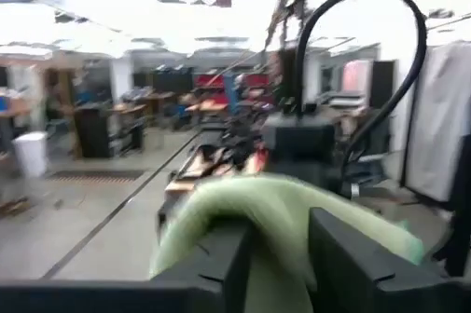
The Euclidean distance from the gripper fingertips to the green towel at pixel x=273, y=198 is 1.5 centimeters.
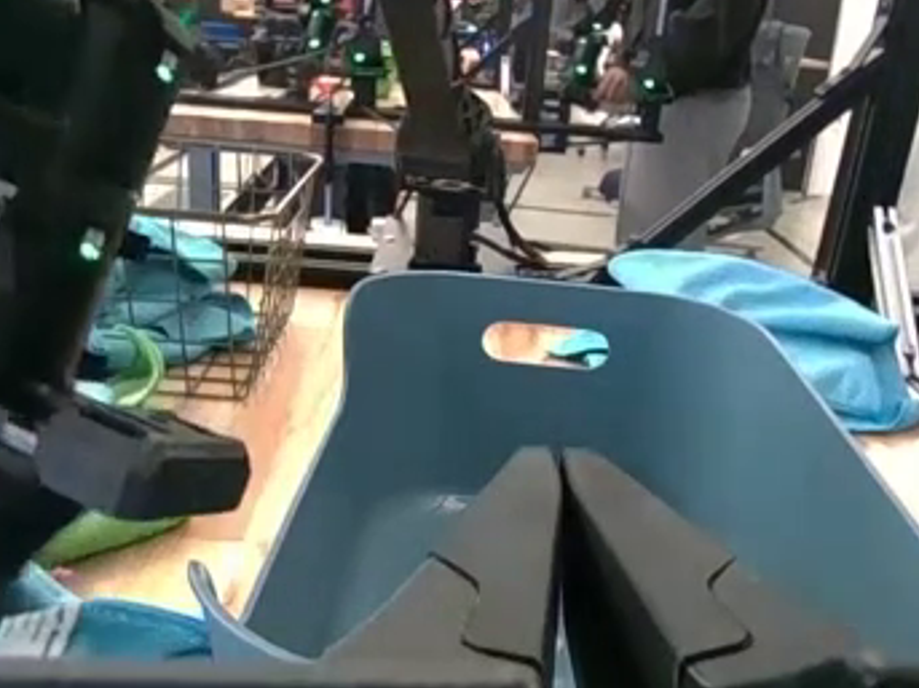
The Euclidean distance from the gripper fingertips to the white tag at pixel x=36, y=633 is 23.5 centimeters.
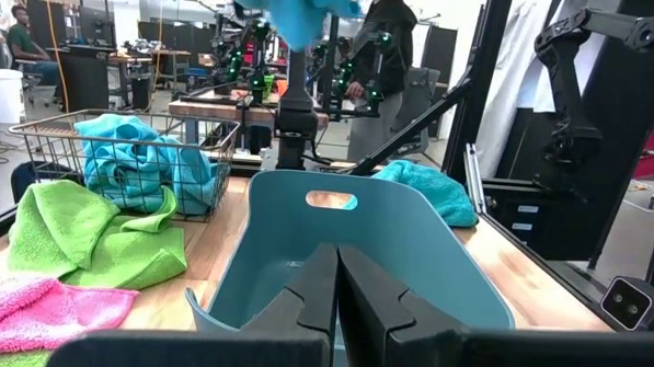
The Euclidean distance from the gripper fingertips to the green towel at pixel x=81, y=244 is 40.8 centimeters.
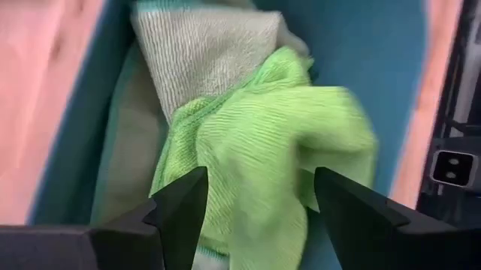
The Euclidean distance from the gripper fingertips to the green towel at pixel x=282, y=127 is 3.2 centimeters.
